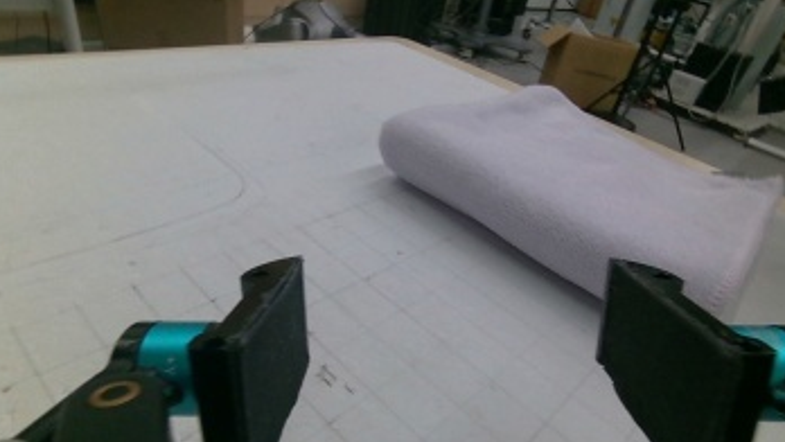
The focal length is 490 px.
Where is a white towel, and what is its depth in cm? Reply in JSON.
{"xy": [589, 201], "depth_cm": 23.4}
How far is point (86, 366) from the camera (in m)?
0.16
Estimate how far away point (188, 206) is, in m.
0.24
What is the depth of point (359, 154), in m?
0.32
